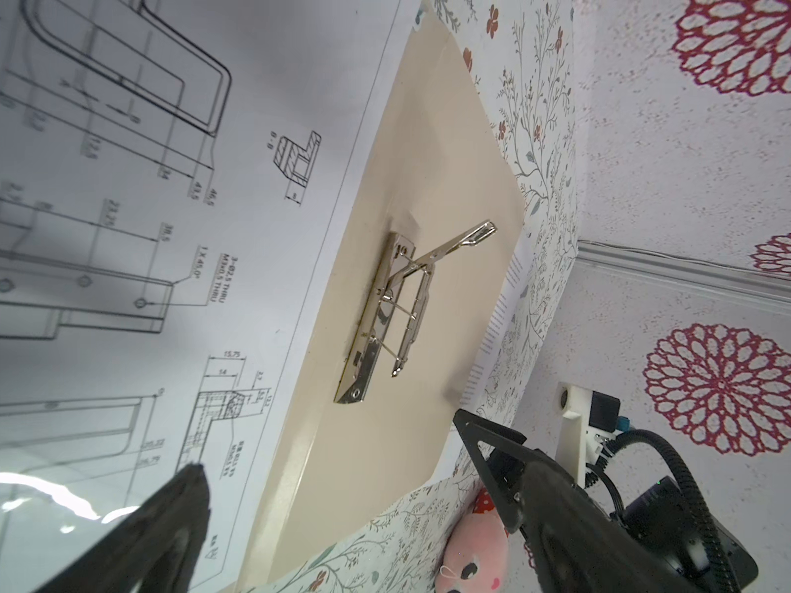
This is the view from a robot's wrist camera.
> From the camera's view, which side of the metal clip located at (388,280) faces away from the line drawing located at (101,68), right or left, so a sideways reach there won't hit the line drawing?
right
> If the camera image is displayed rotated a half-turn, which side, left or right, would the metal clip be on relative to the line drawing?
left
> A laser rangefinder at the camera fires one pulse that strikes both the line drawing and the metal clip. Does the reflection off the line drawing come back later?
no
> Scanning this photo from bottom to top, which of the metal clip or the line drawing do you reach last?
the line drawing
> Pulled directly away from the camera, would the metal clip lead the way ahead of the line drawing?
yes
